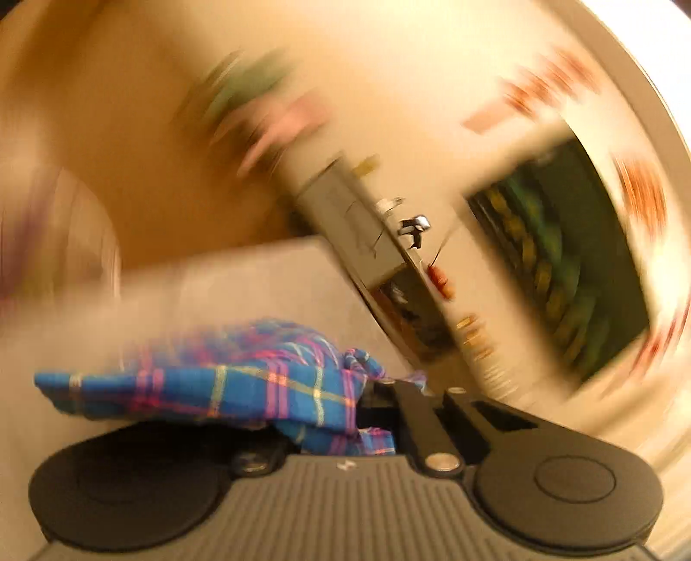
<question>Hey, which is nearer the camera, point column 248, row 101 or point column 166, row 135?</question>
<answer>That's point column 166, row 135.</answer>
<question>What distance is point column 621, row 335 from the camera at?</question>
<answer>Somewhere near 1.5 meters.</answer>
<question>Depth to point column 473, row 278, please.</question>
<answer>The depth is 1.8 meters.</answer>
